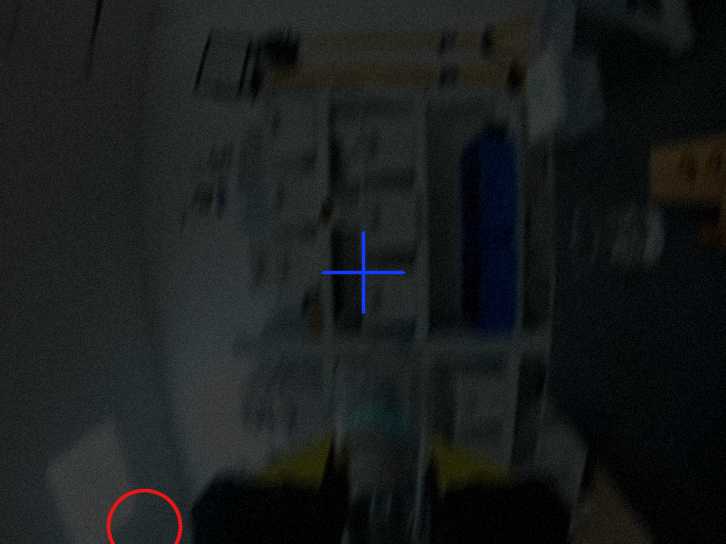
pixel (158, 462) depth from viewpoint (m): 2.5
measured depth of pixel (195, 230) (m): 2.5
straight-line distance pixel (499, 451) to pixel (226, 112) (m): 2.4
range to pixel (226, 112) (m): 2.4
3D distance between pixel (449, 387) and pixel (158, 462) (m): 2.0
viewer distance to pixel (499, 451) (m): 1.9
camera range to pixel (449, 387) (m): 2.3
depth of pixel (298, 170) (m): 1.9
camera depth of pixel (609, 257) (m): 0.4
